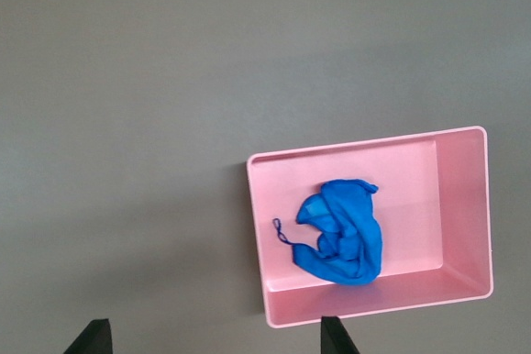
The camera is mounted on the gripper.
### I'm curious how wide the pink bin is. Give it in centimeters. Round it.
33

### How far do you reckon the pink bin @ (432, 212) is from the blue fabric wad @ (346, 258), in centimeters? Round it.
17

